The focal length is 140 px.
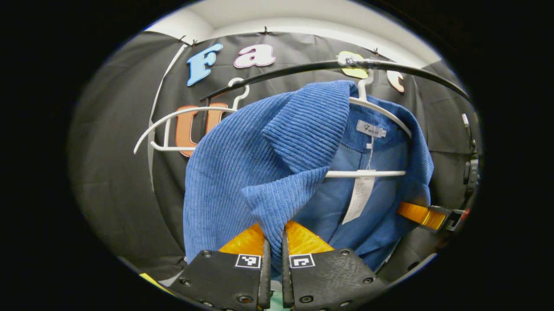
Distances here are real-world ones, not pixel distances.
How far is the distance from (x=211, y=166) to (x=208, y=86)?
0.631 metres

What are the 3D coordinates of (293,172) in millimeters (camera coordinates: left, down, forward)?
(-13, 12, 102)

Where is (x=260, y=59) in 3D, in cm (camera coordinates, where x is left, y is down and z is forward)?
(7.5, -52.6, 49.1)

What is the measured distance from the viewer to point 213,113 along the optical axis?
53.3cm

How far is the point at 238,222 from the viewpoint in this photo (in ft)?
0.411

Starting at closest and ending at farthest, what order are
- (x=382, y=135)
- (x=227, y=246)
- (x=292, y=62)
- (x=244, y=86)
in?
(x=227, y=246) → (x=382, y=135) → (x=244, y=86) → (x=292, y=62)

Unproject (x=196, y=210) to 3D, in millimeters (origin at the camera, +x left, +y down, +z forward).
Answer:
(79, 59, 110)

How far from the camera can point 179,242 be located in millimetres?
624

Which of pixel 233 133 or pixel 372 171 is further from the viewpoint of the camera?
pixel 372 171

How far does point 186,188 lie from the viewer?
4.46 inches

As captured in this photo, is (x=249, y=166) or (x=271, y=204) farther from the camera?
(x=249, y=166)

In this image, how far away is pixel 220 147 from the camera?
0.114 metres

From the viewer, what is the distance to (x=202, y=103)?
21.18 inches

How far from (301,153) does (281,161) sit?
2.4 cm

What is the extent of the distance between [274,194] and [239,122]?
0.072 m

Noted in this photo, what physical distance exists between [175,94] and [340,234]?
2.940ft

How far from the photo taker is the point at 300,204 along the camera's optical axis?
9.9cm

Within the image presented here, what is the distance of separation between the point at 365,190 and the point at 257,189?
13.7 cm

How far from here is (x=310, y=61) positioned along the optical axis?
482 mm

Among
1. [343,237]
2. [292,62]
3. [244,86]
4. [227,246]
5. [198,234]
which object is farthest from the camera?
[292,62]

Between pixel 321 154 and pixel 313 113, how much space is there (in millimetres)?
36

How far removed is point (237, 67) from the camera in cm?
50.3
